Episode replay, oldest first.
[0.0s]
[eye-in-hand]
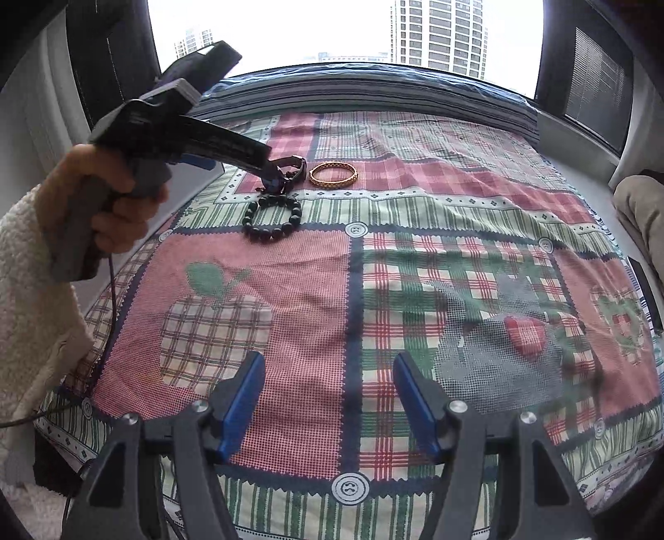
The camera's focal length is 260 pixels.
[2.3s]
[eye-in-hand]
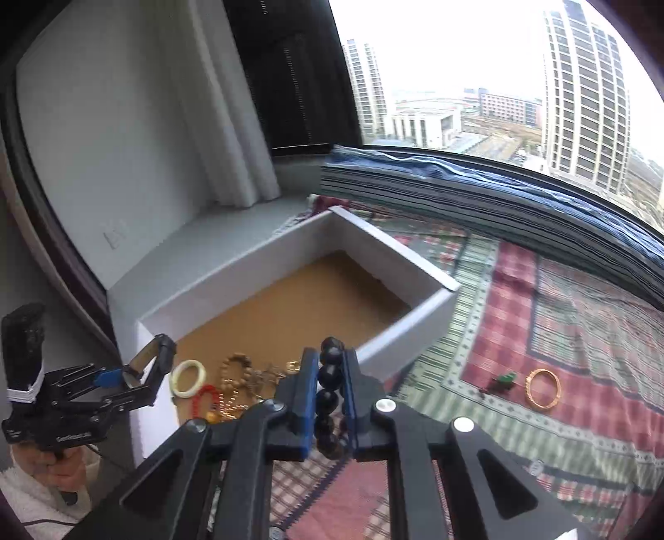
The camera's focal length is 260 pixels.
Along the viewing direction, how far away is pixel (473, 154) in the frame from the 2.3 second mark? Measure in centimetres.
Its depth is about 53.7 cm.
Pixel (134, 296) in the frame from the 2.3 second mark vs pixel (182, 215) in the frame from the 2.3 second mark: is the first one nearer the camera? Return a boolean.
true
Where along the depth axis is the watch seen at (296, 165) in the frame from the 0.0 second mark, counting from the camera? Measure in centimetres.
Looks like 33.6 cm.
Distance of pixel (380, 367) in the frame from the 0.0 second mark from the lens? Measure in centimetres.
17.0 cm.
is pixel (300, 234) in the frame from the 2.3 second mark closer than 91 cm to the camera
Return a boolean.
true
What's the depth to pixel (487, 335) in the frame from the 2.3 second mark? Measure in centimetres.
I'd say 33.8 cm.
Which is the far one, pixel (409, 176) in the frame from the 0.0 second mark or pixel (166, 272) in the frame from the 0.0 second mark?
Pixel (409, 176) in the frame from the 0.0 second mark, by depth.
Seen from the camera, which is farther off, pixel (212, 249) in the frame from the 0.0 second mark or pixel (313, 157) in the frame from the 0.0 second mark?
The farther one is pixel (313, 157) in the frame from the 0.0 second mark.
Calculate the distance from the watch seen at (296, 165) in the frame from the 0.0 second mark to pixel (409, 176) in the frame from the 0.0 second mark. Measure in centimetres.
Approximately 16.0 cm.
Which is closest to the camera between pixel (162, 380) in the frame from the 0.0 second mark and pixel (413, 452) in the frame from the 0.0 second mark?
The nearer one is pixel (413, 452) in the frame from the 0.0 second mark.
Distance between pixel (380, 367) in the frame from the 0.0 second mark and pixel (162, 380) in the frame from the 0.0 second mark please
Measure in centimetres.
Roughly 17.3 cm.
